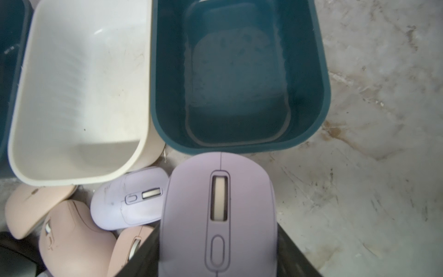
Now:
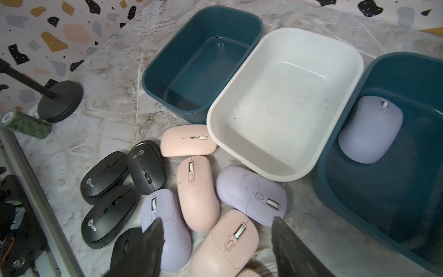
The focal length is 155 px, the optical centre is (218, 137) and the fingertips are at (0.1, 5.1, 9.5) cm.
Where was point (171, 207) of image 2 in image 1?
out of view
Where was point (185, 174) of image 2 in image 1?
[43, 243]
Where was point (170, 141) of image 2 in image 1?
[16, 214]
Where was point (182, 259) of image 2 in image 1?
out of view
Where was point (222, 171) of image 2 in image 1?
[91, 200]
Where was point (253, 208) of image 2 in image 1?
[136, 214]
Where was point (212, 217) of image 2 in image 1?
[103, 259]
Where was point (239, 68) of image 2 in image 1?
[21, 74]
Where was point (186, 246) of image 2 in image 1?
out of view
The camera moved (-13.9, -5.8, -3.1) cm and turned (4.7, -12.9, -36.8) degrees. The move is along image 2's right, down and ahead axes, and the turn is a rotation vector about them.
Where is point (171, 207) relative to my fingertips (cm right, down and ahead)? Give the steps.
Match in image 1: out of view, so can't triangulate
Depth by eye ≈ 24.0 cm
Right of the camera ≈ -7.2 cm
Down from the camera ≈ 10.0 cm
Offset = (right, down, depth) - fingertips = (-7.2, 10.0, 24.0) - (0.1, 5.1, 9.5) = (-7.3, 4.9, 14.5) cm
If I closed now, would that point be between the fingertips? no
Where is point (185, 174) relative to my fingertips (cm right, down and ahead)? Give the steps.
Match in image 1: (43, 243)
Lens distortion: small
Without the rotation = (43, 243) rotated by (-4.7, 12.9, 36.8) degrees = (79, 141)
Parallax in x = 79 - 185 = -106 px
Pixels from centre = 79 - 218 = -139 px
Depth = (focal length × move right - pixels from centre × move ahead) / parallax = (155 × (-13.9) - (-139) × (-3.1)) / (-106) = (-2154.5 - 430.9) / (-106) = -2585.4 / (-106) = 24.4 cm
Right of the camera ≈ -5.1 cm
Down from the camera ≈ 5.4 cm
Offset = (right, down, depth) - fingertips = (-5.1, 5.4, 24.4) - (0.1, 5.1, 9.5) = (-5.2, 0.3, 14.9) cm
If I closed now, would that point be between the fingertips? no
